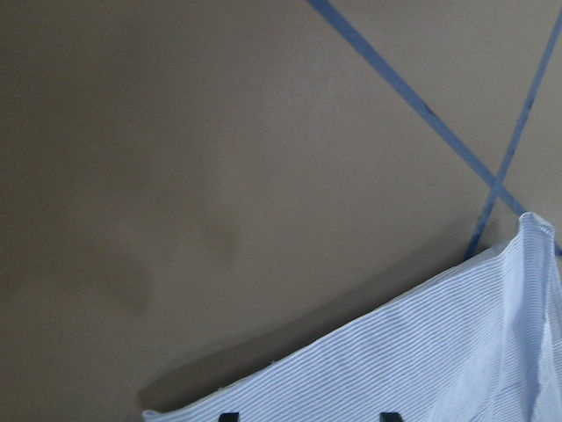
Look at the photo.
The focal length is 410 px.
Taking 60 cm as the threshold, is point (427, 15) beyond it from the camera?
No
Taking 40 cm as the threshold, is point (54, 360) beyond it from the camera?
No
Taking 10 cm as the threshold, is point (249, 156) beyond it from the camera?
Yes
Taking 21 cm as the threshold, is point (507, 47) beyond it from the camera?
Yes
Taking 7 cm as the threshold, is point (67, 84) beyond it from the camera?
Yes
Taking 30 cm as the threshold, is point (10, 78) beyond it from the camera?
No
